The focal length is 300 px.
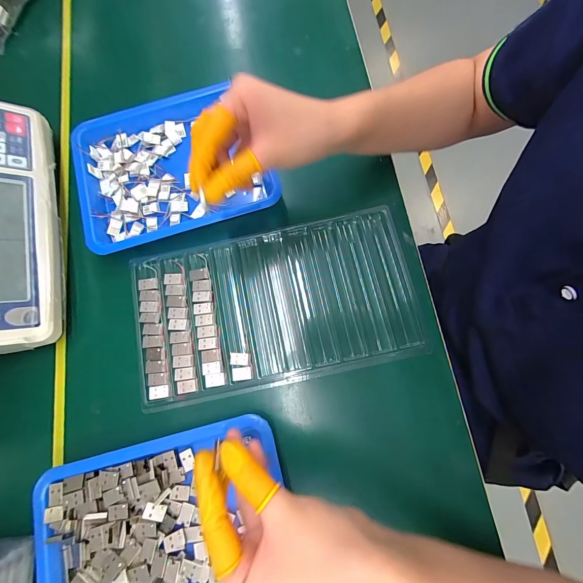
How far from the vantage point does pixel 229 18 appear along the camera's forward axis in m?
0.418

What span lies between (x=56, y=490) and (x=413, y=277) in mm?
393

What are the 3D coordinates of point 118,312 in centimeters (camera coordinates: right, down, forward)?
(-19.2, 2.3, 33.3)

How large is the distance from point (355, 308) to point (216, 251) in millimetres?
165

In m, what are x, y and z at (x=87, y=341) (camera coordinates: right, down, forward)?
(-0.216, 0.052, 0.318)

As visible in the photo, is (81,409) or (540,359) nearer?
(540,359)

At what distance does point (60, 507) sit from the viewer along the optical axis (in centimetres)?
25.9

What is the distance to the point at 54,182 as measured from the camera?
34.1 cm

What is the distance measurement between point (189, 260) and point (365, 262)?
195mm

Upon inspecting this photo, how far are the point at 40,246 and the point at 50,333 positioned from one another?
9.4 cm

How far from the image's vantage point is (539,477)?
1.173ft

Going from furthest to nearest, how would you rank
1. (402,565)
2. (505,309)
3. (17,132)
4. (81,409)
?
(17,132) > (81,409) > (505,309) > (402,565)

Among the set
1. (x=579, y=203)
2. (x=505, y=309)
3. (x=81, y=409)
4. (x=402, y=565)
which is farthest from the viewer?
(x=81, y=409)

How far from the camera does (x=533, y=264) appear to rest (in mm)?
239

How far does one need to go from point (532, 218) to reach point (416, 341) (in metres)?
0.143

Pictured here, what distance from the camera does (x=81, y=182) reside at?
1.111ft

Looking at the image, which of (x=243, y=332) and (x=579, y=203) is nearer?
(x=579, y=203)

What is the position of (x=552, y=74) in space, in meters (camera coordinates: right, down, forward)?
(0.192, -0.159, 0.220)

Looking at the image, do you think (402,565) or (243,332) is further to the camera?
(243,332)

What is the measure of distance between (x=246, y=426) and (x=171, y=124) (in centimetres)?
35.5

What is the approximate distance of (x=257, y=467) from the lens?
0.189m

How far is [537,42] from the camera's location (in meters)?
0.236

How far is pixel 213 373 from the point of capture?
0.299 meters
